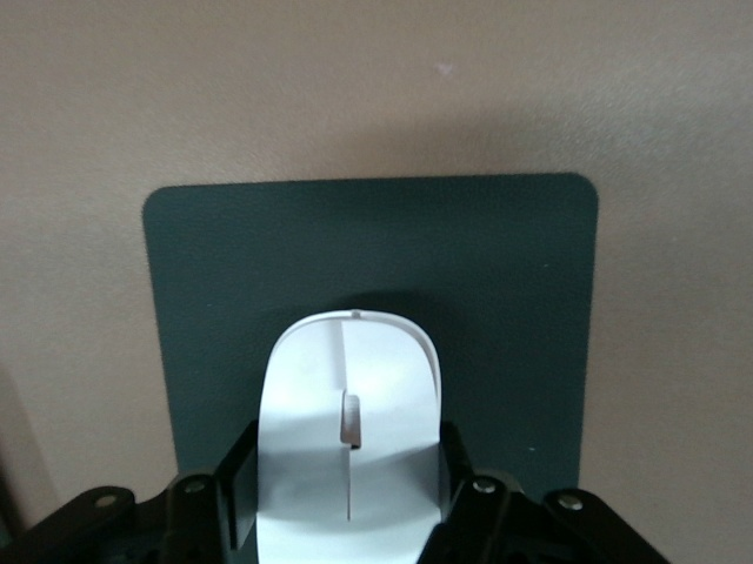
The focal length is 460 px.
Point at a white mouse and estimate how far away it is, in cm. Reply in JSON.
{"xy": [350, 388], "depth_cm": 13.4}
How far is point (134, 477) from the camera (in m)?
0.186
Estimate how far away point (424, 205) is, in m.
0.162
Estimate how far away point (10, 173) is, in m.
0.160
